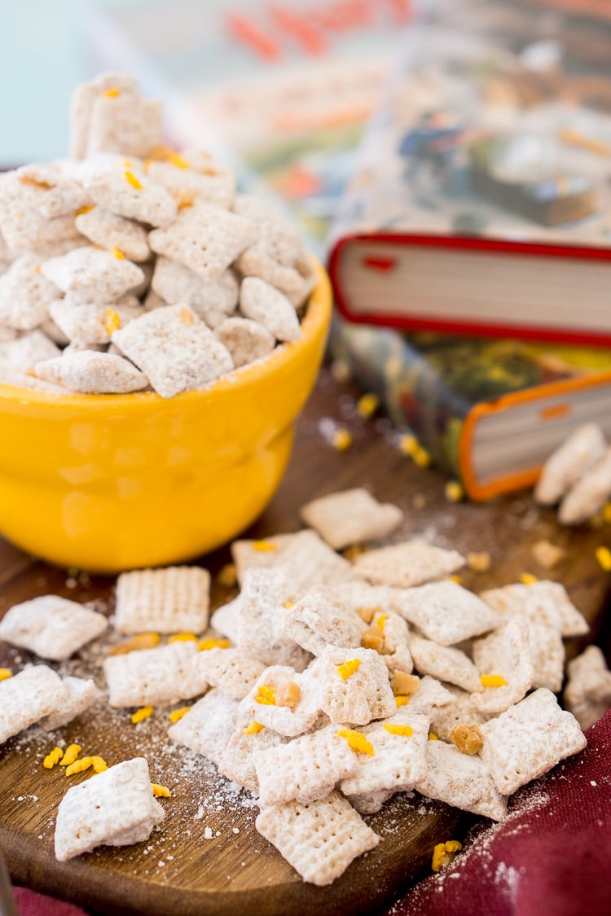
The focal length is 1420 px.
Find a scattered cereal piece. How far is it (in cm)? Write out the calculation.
Location: (317, 836)
Opposite edges: (257, 825), (376, 844)
Apparent span = sqrt((376 - 257)^2 + (844 - 825)^2) = 121 px
Real span ≈ 2.6 cm
Distance = focal length * real span / apparent span = 1420 * 2.6 / 121 = 30.5 cm
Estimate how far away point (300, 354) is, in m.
0.352
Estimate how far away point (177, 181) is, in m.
0.360
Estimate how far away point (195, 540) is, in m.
0.380
